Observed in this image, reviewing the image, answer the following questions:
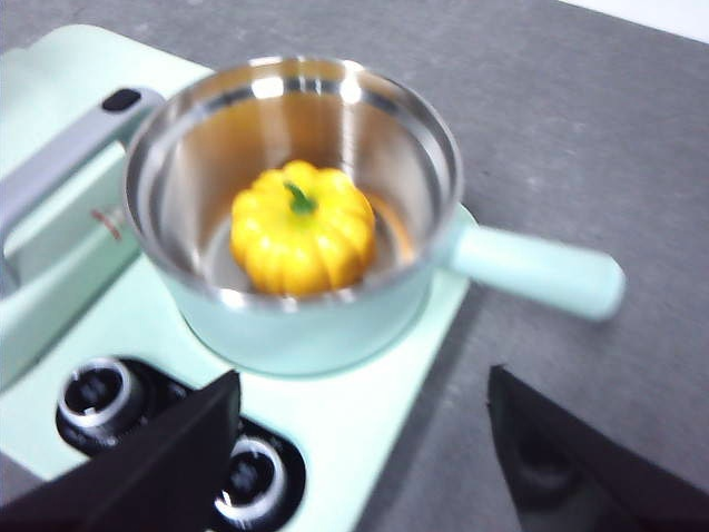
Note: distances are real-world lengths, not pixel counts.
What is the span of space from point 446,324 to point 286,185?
0.398 feet

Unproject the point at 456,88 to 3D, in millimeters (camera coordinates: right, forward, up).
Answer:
(102, 497, 177)

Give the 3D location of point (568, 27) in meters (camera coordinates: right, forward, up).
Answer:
(0.239, 0.558, 0.267)

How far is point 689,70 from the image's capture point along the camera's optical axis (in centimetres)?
52.2

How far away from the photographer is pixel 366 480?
243mm

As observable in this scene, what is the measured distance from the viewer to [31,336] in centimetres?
25.9

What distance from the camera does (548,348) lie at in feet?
1.13

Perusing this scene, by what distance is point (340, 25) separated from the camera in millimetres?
552

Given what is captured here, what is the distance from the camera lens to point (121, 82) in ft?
1.14

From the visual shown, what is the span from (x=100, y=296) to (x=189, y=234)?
0.07m

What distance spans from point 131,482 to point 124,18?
0.60m

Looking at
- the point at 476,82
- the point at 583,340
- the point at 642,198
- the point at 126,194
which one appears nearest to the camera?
the point at 126,194

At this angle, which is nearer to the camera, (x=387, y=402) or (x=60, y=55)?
(x=387, y=402)

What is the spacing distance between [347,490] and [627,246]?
11.58 inches

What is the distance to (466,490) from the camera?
0.29 m

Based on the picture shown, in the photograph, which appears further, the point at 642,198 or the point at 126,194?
the point at 642,198

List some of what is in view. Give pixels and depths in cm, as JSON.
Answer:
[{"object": "small steamer", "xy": [322, 301], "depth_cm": 19.8}, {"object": "pumpkin", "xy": [301, 227], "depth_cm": 26.0}]

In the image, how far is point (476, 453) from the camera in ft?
1.00
